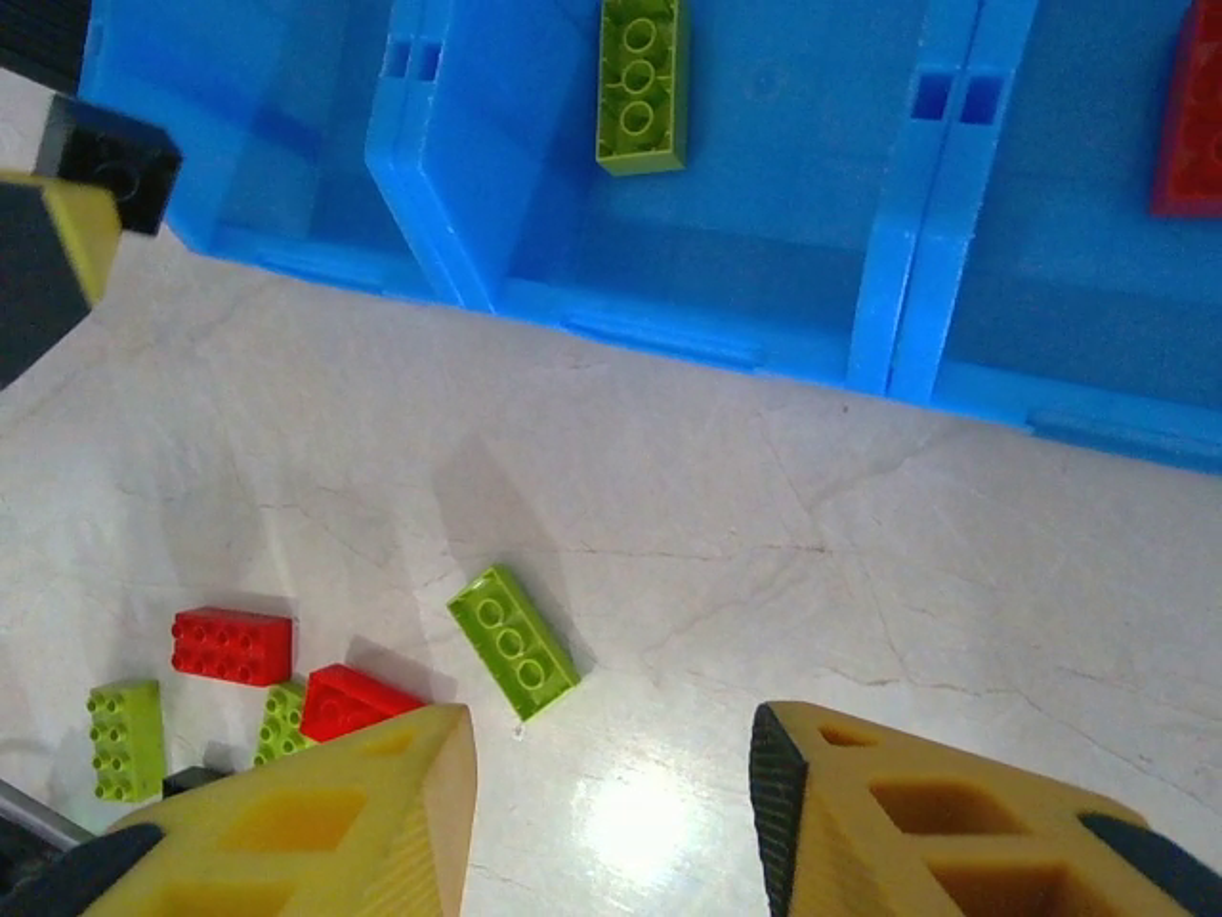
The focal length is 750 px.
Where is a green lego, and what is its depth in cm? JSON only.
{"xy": [640, 77], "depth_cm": 29.4}
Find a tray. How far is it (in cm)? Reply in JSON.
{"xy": [898, 287], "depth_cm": 18.7}
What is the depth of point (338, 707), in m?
0.353
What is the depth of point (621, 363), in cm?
32.0
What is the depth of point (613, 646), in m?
0.323
